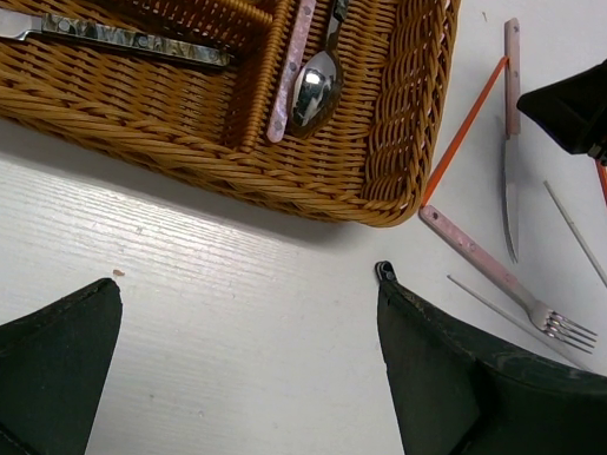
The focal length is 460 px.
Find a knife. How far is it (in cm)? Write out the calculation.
Pixel: (512, 27)
Opposite edges: (510, 256), (513, 19)
Apparent size = √((513 − 510)² + (256 − 19)²) = 237 px
Actual size ≈ 23.2 cm
Depth = focal length × actual size / apparent size = 460 × 23.2 / 237 = 45.0 cm
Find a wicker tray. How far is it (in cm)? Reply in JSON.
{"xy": [213, 155], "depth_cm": 25.5}
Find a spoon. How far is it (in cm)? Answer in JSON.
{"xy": [294, 58], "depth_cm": 32.9}
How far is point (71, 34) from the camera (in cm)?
27.2
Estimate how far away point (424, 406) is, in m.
0.10
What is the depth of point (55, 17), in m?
0.27
